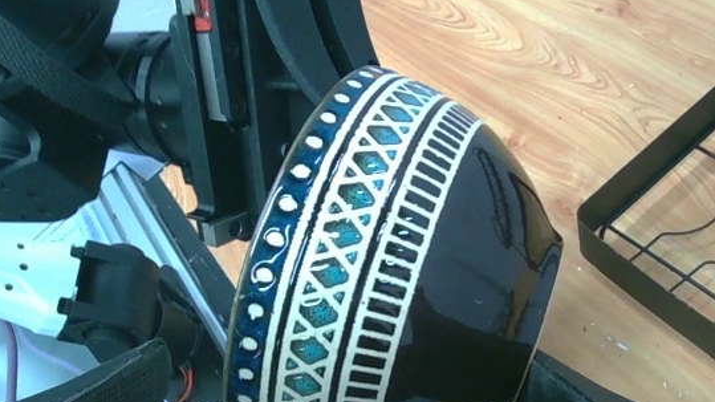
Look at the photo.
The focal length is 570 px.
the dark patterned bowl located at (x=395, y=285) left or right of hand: right
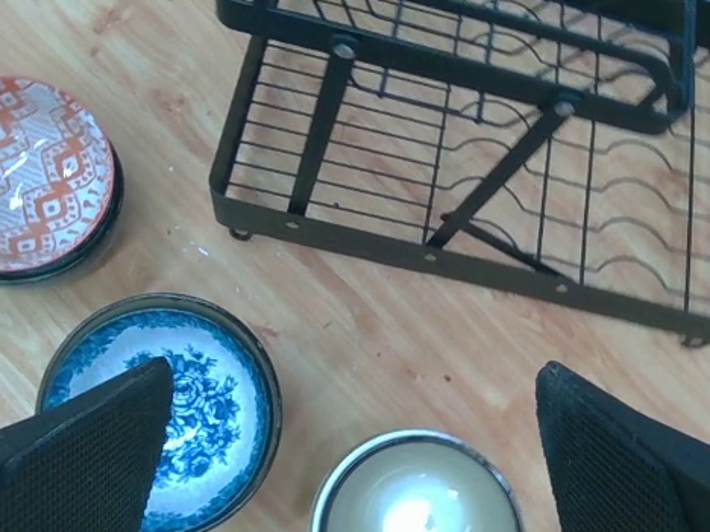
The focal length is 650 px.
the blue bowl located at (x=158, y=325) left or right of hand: left
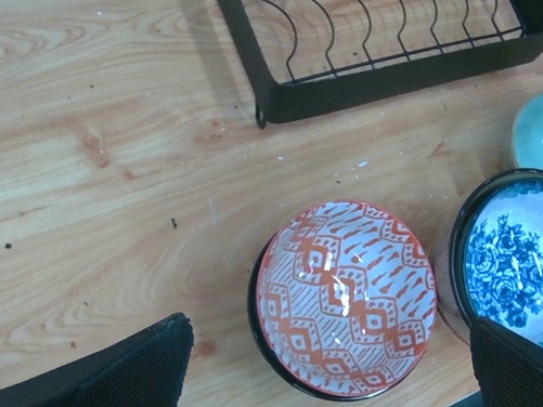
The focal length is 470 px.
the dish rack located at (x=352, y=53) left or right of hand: right
